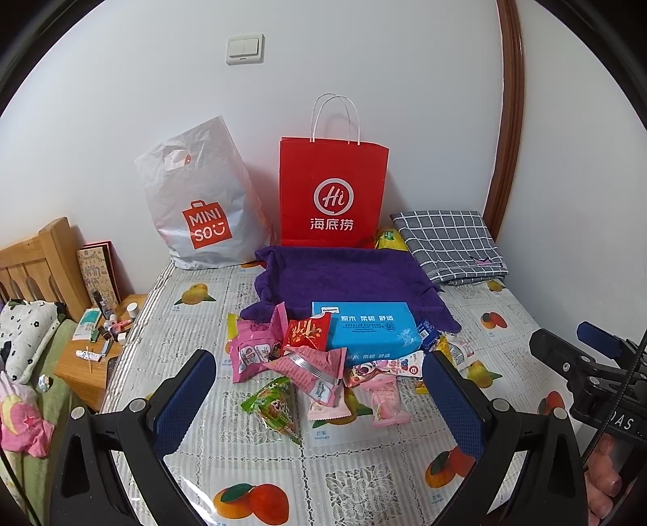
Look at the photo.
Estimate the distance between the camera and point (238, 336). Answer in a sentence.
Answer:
Measured from the camera, point (238, 336) is 0.331 meters away.
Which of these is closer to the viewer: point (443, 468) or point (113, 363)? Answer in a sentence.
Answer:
Checking point (443, 468) against point (113, 363), the one with less depth is point (443, 468).
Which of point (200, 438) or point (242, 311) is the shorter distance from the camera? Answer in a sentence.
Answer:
In the comparison between point (200, 438) and point (242, 311), the closer to the camera is point (200, 438).
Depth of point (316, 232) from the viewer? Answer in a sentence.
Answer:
The photo places point (316, 232) at a depth of 0.554 meters.
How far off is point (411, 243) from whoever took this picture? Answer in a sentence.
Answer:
From where the picture was taken, point (411, 243) is about 0.577 meters away.
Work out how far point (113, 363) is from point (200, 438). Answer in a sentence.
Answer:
The 3D distance between point (113, 363) and point (200, 438) comes to 0.412 meters.
